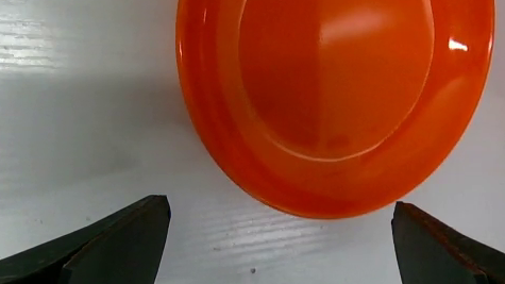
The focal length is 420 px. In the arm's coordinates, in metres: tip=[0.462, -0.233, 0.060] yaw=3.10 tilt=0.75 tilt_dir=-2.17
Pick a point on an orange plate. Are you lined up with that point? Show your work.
Orange plate: pixel (335, 20)
Where the gripper would land if lowered straight down: (250, 186)
Error right in the image: about 0.042 m
Error up in the image: about 0.067 m
Image right, in the arm's axes = (cos(yaw), sin(yaw)) = (cos(3.10), sin(3.10)) = (-0.999, 0.042)
Image up, in the arm's axes = (-sin(yaw), cos(yaw)) = (-0.042, -0.999)
Move = error right * image right + error up * image up = 0.042 * (-0.999, 0.042) + 0.067 * (-0.042, -0.999) = (-0.045, -0.065) m
Goal = tip + move = (0.462, -0.233) + (-0.045, -0.065) = (0.417, -0.298) m
Length of the move = sqrt((-0.045)^2 + (-0.065)^2) = 0.079 m
Lined up (within 0.02 m)? 0.079 >= 0.02, so no
